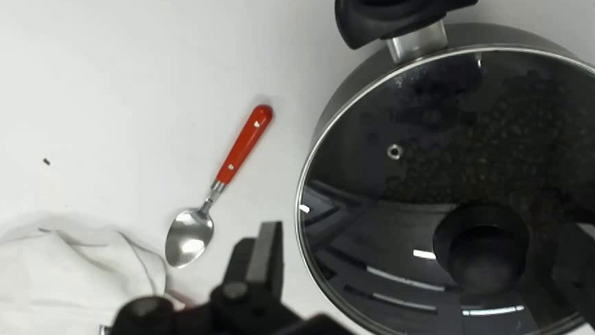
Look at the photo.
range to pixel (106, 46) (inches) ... 17
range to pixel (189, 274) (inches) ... 21
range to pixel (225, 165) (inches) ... 18
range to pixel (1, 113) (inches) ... 18
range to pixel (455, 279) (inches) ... 12
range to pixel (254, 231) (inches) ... 20
